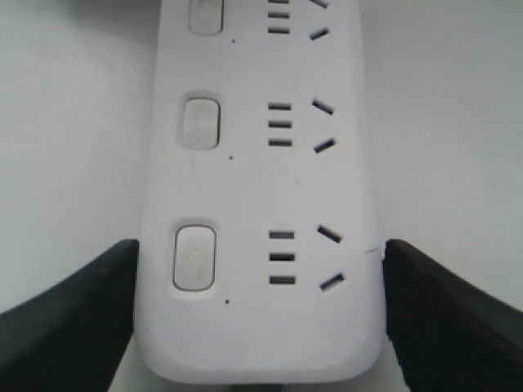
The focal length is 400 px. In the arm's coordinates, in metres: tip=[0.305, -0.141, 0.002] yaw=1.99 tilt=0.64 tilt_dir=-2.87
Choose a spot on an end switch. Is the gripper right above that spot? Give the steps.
End switch: at (194, 256)
Going straight down, the gripper lands at: (265, 285)
Offset right in the image ≈ -0.021 m
Offset up in the image ≈ 0.008 m
Image right, in the arm's axes = (cos(yaw), sin(yaw)) = (cos(1.99), sin(1.99)) = (-0.407, 0.913)
Image up, in the arm's axes = (-sin(yaw), cos(yaw)) = (-0.913, -0.407)
Move = offset right × image right + offset up × image up = -0.021 × (-0.407, 0.913) + 0.008 × (-0.913, -0.407) = (0.001, -0.022) m
New position = tip + move = (0.305, -0.141) + (0.001, -0.022) = (0.306, -0.163) m
Length of the move = √(0.001² + (-0.022)²) = 0.022 m
Lined up (within 0.02 m)? 0.022 ≥ 0.02, so no
